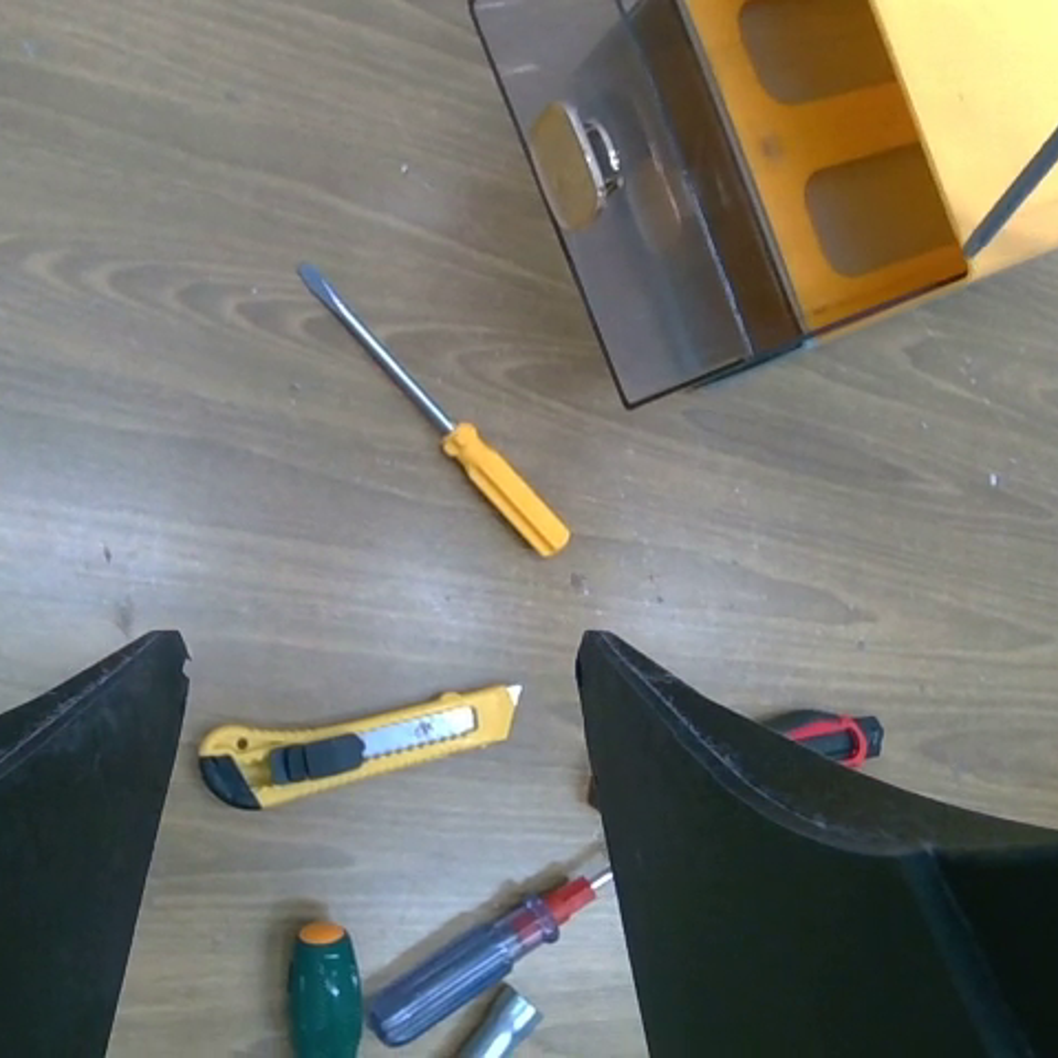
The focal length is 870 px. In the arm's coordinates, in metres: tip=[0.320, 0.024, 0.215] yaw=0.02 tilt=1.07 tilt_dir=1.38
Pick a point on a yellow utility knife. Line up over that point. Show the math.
Yellow utility knife: pixel (353, 748)
Spot straight below the gripper: (220, 663)
Gap right in the image: about 0.049 m
Gap up in the image: about -0.033 m
Image right, in the arm's axes = (cos(yaw), sin(yaw)) = (cos(0.02), sin(0.02)) = (1.000, 0.020)
Image up, in the arm's axes = (-sin(yaw), cos(yaw)) = (-0.020, 1.000)
Move = gap right * image right + gap up * image up = 0.049 * (1.000, 0.020) + (-0.033) * (-0.020, 1.000) = (0.050, -0.032) m
New position = tip + move = (0.320, 0.024) + (0.050, -0.032) = (0.370, -0.008) m
Distance to move = sqrt(0.050^2 + (-0.032)^2) = 0.059 m
Lined up already (within 0.02 m)? 0.059 >= 0.02, so no
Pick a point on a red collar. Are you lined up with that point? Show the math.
Red collar: pixel (569, 900)
Spot straight below the gripper: (220, 663)
Gap right in the image: about 0.143 m
Gap up in the image: about -0.098 m
Image right, in the arm's axes = (cos(yaw), sin(yaw)) = (cos(0.02), sin(0.02)) = (1.000, 0.020)
Image up, in the arm's axes = (-sin(yaw), cos(yaw)) = (-0.020, 1.000)
Move = gap right * image right + gap up * image up = 0.143 * (1.000, 0.020) + (-0.098) * (-0.020, 1.000) = (0.145, -0.095) m
New position = tip + move = (0.320, 0.024) + (0.145, -0.095) = (0.465, -0.071) m
Distance to move = sqrt(0.145^2 + (-0.095)^2) = 0.173 m
Lined up (within 0.02 m)? 0.173 >= 0.02, so no
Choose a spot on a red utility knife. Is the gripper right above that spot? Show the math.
Red utility knife: pixel (825, 732)
Spot straight below the gripper: (220, 663)
Gap right in the image: about 0.279 m
Gap up in the image: about -0.034 m
Image right, in the arm's axes = (cos(yaw), sin(yaw)) = (cos(0.02), sin(0.02)) = (1.000, 0.020)
Image up, in the arm's axes = (-sin(yaw), cos(yaw)) = (-0.020, 1.000)
Move = gap right * image right + gap up * image up = 0.279 * (1.000, 0.020) + (-0.034) * (-0.020, 1.000) = (0.280, -0.028) m
New position = tip + move = (0.320, 0.024) + (0.280, -0.028) = (0.600, -0.004) m
Distance to move = sqrt(0.280^2 + (-0.028)^2) = 0.281 m
Lined up (within 0.02 m)? 0.281 >= 0.02, so no
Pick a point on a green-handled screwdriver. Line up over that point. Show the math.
Green-handled screwdriver: pixel (325, 992)
Spot straight below the gripper: (220, 663)
Gap right in the image: about 0.037 m
Gap up in the image: about -0.118 m
Image right, in the arm's axes = (cos(yaw), sin(yaw)) = (cos(0.02), sin(0.02)) = (1.000, 0.020)
Image up, in the arm's axes = (-sin(yaw), cos(yaw)) = (-0.020, 1.000)
Move = gap right * image right + gap up * image up = 0.037 * (1.000, 0.020) + (-0.118) * (-0.020, 1.000) = (0.039, -0.117) m
New position = tip + move = (0.320, 0.024) + (0.039, -0.117) = (0.359, -0.093) m
Distance to move = sqrt(0.039^2 + (-0.117)^2) = 0.123 m
Lined up already (within 0.02 m)? 0.123 >= 0.02, so no
